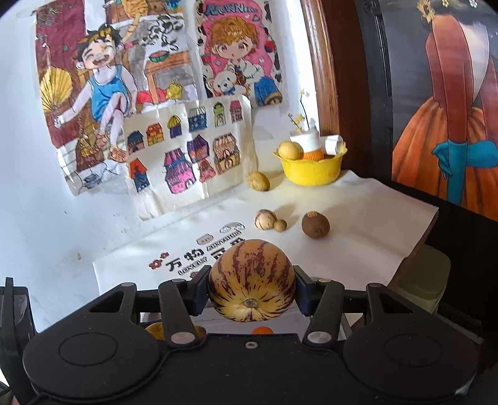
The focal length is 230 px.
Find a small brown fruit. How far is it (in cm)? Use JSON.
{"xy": [315, 225], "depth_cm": 44.6}
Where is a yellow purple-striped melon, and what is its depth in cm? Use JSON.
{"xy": [251, 284], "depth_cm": 10.9}
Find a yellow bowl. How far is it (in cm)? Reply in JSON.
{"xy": [301, 172], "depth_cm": 61.7}
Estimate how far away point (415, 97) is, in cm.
55.8
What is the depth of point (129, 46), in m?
0.375
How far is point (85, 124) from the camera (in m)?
0.392
